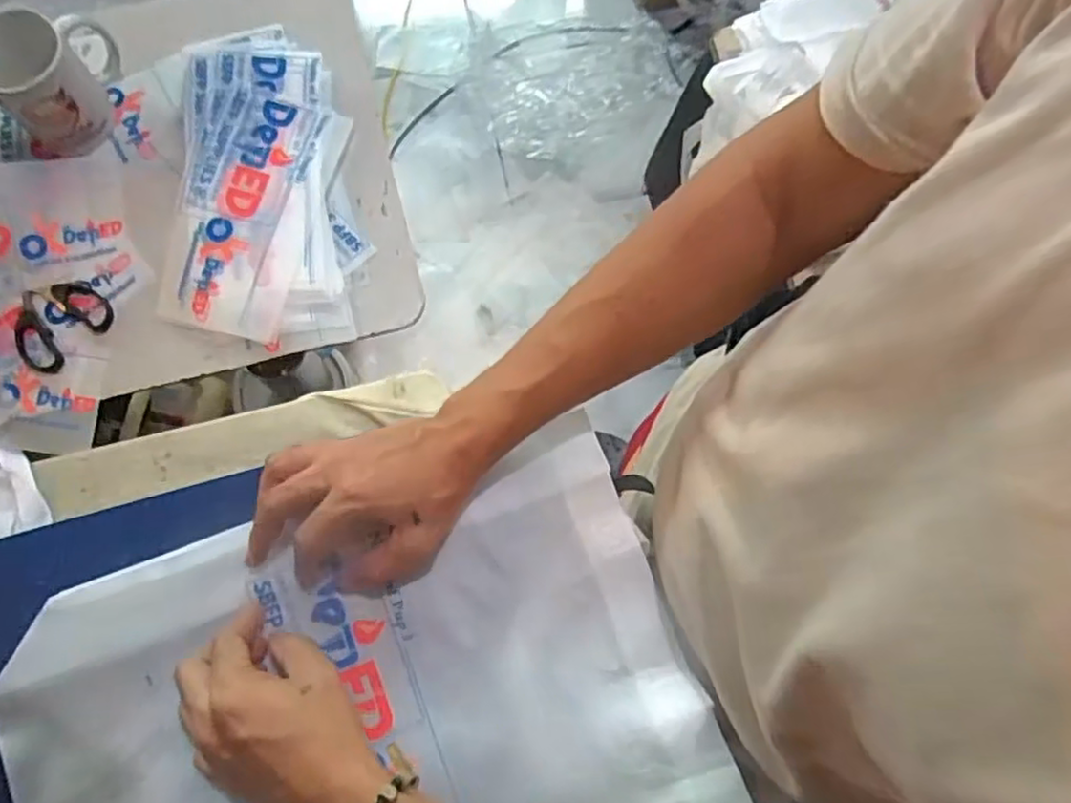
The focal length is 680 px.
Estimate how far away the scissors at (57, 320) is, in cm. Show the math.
Opposite edges: (13, 326), (112, 326)
Actual size across the line of sight ≈ 9.0 cm
Size in pixels = 112 - 13 = 99 px
Depth = focal length · actual size / size in pixels = 680 · 9.0 / 99 = 61.8 cm
